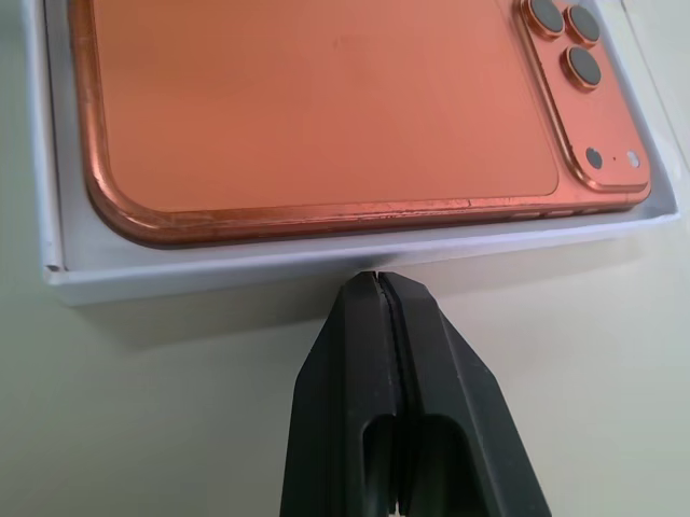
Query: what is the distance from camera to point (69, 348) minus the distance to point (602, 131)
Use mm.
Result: -62 millimeters.
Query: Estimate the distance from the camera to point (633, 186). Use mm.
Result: 136 millimeters.
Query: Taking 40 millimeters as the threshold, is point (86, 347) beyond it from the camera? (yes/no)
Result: Yes.
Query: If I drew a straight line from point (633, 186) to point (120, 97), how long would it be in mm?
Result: 148 millimeters.
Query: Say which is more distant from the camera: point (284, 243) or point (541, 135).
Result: Point (541, 135).
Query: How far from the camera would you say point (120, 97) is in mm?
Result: 74 millimeters.
